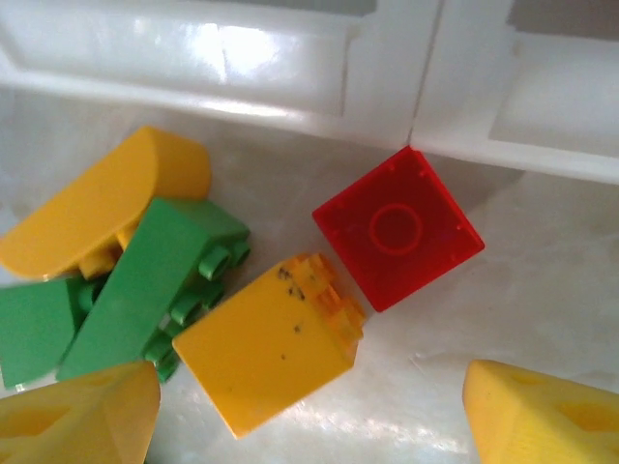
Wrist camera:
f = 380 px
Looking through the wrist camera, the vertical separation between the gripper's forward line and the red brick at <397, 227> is 1.2 inches up.
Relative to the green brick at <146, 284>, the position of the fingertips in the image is lower.
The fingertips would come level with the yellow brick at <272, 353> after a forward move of 0.2 inches.
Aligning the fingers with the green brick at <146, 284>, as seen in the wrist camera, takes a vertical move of 0.6 inches up.
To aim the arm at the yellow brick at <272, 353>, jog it 0.4 inches left and 0.1 inches up.
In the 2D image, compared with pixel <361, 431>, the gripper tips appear higher.
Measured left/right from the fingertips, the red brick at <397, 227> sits 0.9 inches right.
